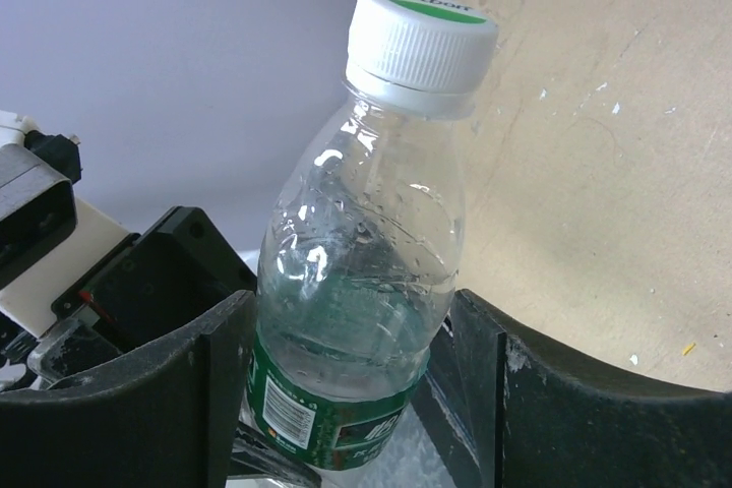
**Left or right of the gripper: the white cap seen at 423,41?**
right

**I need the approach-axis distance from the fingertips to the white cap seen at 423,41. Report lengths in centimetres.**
2 centimetres

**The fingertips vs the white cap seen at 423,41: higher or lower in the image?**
lower

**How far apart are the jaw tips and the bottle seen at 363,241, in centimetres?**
3 centimetres

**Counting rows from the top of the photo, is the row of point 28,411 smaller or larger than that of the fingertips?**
larger

